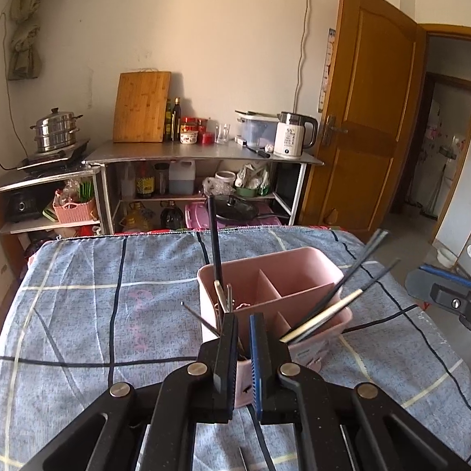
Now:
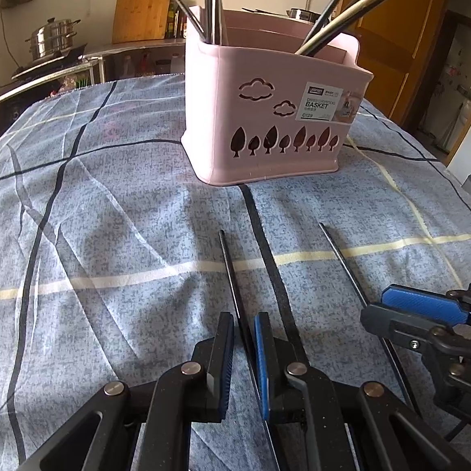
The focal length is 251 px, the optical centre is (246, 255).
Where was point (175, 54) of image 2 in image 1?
[173, 160]
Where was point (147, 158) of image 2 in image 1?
hidden
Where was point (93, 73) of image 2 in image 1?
[95, 180]
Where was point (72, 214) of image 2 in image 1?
hidden
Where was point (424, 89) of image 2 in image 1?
[408, 161]
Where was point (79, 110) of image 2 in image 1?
[98, 282]
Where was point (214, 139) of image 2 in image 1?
hidden
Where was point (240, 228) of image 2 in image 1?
[251, 444]
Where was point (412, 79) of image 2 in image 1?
[397, 163]
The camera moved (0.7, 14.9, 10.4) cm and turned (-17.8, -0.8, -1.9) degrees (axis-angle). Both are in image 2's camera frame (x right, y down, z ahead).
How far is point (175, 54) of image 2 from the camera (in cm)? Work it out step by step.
Same point in image 1: (173, 160)
Lens distortion: too large to triangulate
Depth: about 101.0 cm
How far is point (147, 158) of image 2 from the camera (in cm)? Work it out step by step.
Same point in image 1: hidden, so can't triangulate
Depth: about 20.3 cm
